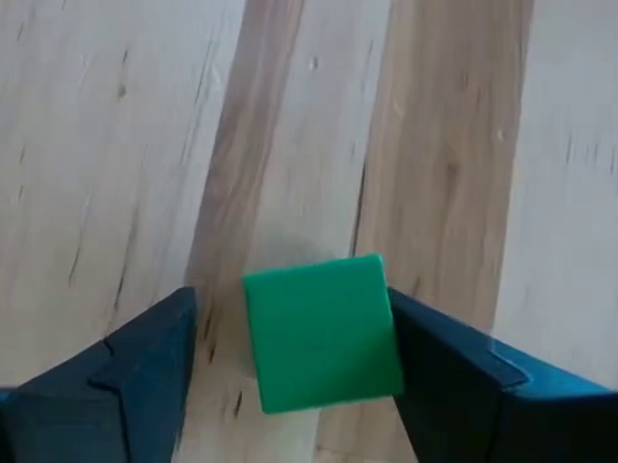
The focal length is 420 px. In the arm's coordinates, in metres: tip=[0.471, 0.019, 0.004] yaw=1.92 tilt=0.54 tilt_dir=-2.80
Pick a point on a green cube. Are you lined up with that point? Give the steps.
Green cube: at (323, 331)
Going straight down, the gripper lands at: (290, 303)
Offset right in the image ≈ 0.005 m
Offset up in the image ≈ -0.006 m
Image right, in the arm's axes = (cos(yaw), sin(yaw)) = (cos(1.92), sin(1.92)) = (-0.342, 0.940)
Image up, in the arm's axes = (-sin(yaw), cos(yaw)) = (-0.940, -0.342)
Move = offset right * image right + offset up * image up = 0.005 * (-0.342, 0.940) + (-0.006) * (-0.940, -0.342) = (0.004, 0.007) m
Target = tip + move = (0.471, 0.019) + (0.004, 0.007) = (0.475, 0.026) m
Distance to move = sqrt(0.004^2 + 0.007^2) = 0.008 m
Lined up (within 0.02 m)? 0.008 < 0.02, so yes
